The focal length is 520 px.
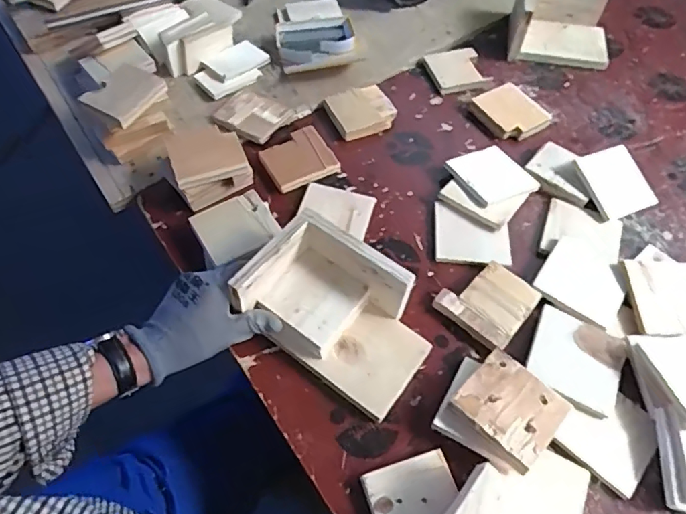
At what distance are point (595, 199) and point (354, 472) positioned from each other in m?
0.462

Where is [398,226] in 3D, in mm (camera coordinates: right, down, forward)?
(72, -40, 676)

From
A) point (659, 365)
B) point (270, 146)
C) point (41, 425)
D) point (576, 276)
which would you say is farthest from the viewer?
point (270, 146)

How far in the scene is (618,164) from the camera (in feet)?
2.334

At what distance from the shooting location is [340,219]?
650mm

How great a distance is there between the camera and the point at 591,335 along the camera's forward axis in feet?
1.921

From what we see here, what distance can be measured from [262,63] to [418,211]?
13.71 inches

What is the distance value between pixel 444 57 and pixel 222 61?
35.8cm

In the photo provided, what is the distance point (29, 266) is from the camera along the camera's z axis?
115.8 centimetres

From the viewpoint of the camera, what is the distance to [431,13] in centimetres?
90.3

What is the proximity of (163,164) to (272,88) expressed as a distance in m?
0.212

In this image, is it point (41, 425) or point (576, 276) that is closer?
point (41, 425)

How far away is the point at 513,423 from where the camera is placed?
51.3 cm

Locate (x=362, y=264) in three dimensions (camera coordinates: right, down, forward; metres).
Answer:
(0.020, 0.007, 0.556)

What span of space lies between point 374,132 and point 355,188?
0.355 feet

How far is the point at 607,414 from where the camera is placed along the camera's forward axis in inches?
21.54

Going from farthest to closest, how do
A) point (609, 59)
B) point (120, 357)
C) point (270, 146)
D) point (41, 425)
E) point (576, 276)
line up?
point (609, 59) > point (270, 146) > point (576, 276) > point (120, 357) > point (41, 425)

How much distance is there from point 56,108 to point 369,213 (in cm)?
50.4

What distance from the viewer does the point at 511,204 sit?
68.0 cm

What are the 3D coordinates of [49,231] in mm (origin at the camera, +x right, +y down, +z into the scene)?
(-672, -59, 1151)

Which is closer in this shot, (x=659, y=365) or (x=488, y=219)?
(x=659, y=365)

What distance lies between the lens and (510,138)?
76.3cm

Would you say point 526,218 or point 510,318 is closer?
point 510,318
